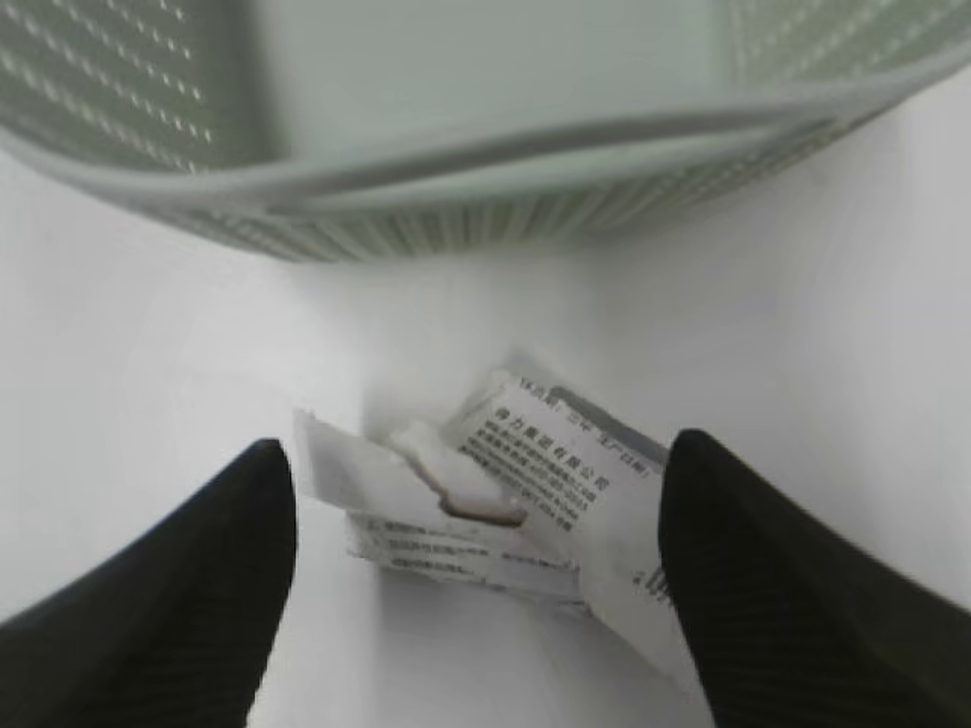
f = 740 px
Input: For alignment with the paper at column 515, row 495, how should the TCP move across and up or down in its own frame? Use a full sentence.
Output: To line the gripper up with the paper at column 515, row 495 in its own frame, it should move 0.8 cm to the right and 2.3 cm down.
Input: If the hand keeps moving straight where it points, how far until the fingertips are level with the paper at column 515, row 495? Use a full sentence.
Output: The gripper's remaining advance to be level with the paper at column 515, row 495 is 3.0 cm.
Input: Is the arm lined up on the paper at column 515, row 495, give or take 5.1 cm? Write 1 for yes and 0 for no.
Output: 1
